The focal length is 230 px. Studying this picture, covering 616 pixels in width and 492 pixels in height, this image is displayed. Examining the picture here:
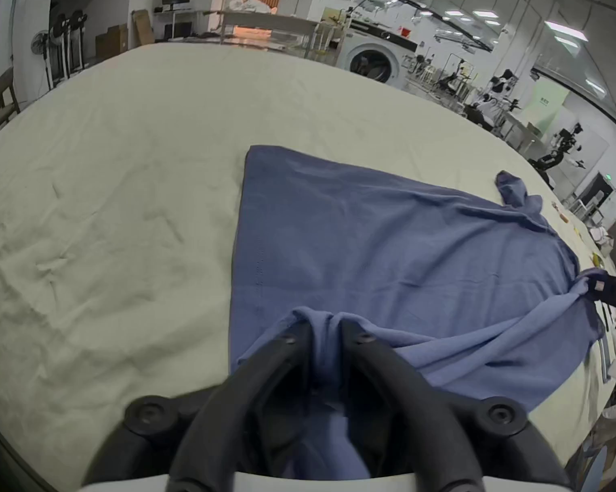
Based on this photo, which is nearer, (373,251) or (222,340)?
(222,340)

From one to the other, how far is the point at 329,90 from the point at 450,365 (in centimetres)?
56.0

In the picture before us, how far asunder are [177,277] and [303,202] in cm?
12.0

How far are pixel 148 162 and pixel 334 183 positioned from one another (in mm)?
197

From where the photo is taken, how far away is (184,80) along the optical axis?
1.120 feet

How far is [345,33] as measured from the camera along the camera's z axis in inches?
47.79

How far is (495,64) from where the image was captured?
3.502 metres

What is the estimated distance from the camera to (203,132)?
0.244 m

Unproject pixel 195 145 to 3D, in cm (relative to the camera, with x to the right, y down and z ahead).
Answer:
(-13.1, -11.2, 22.7)

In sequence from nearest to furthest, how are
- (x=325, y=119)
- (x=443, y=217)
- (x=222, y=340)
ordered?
(x=222, y=340)
(x=443, y=217)
(x=325, y=119)

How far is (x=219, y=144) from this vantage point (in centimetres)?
23.7

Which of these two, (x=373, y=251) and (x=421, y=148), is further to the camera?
(x=421, y=148)

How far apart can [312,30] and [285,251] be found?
198.8cm

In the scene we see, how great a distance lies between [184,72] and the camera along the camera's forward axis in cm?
37.0

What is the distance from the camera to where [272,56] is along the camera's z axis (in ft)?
1.937

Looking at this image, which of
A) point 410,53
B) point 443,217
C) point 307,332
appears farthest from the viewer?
point 410,53

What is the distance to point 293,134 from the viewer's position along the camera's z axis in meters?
0.284

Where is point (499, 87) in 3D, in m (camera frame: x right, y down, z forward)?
(3.763, -3.063, 2.636)

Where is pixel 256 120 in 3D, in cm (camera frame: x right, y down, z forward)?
(-7.5, -17.5, 28.6)

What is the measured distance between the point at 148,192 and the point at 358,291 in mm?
199

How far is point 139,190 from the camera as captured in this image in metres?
0.174

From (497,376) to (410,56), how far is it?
210.7 centimetres
